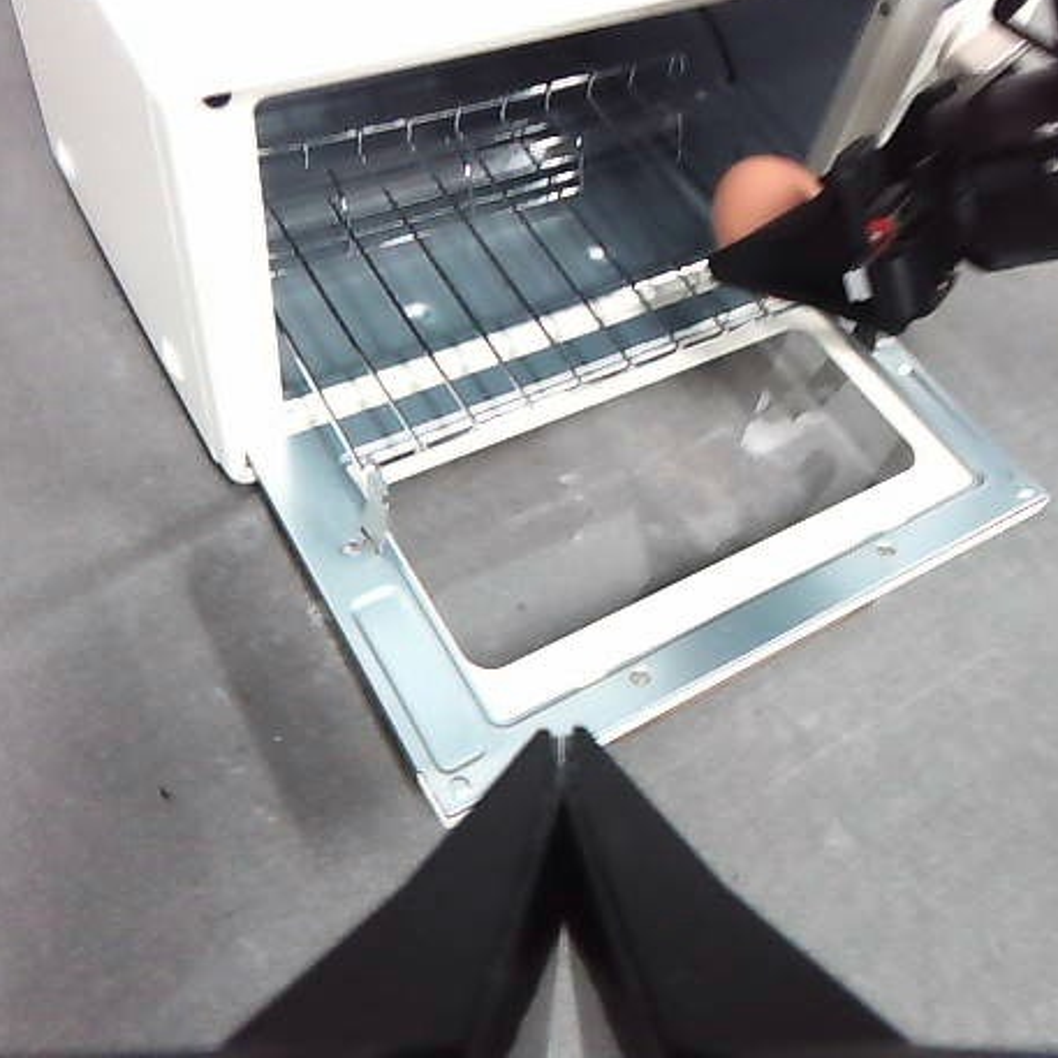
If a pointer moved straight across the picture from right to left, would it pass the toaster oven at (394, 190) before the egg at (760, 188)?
no
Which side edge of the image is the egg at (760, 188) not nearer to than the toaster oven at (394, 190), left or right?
left
